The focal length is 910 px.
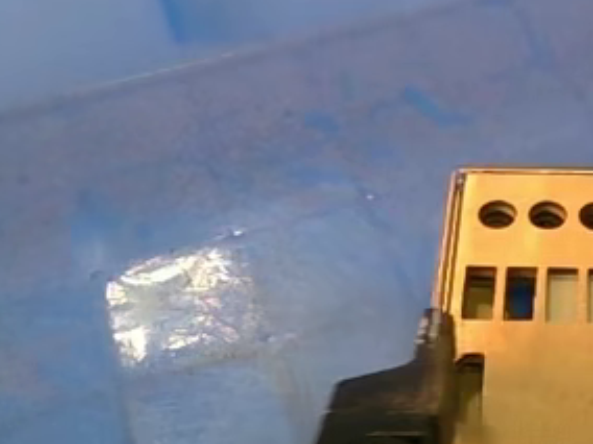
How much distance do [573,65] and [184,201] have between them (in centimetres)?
11.0

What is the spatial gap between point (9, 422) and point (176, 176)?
7.3cm

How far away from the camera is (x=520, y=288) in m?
0.186

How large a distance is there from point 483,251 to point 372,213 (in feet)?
0.132

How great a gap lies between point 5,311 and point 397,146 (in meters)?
0.099

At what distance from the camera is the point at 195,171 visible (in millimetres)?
244

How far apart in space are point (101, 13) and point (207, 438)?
123mm

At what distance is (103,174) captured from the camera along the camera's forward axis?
0.817 feet

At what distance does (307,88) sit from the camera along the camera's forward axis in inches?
10.19

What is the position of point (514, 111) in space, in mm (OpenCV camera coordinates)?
(58, -30, 240)

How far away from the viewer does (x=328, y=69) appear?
0.263 m

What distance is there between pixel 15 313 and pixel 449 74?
0.409 feet

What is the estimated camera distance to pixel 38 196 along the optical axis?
0.247 meters

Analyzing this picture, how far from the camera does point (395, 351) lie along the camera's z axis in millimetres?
195

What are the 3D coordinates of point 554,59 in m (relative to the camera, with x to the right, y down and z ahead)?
(0.072, -0.046, 0.252)

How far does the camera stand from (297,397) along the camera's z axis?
0.631ft

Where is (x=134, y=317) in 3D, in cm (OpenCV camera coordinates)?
(-3.4, 2.2, 21.5)

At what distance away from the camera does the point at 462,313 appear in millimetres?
181
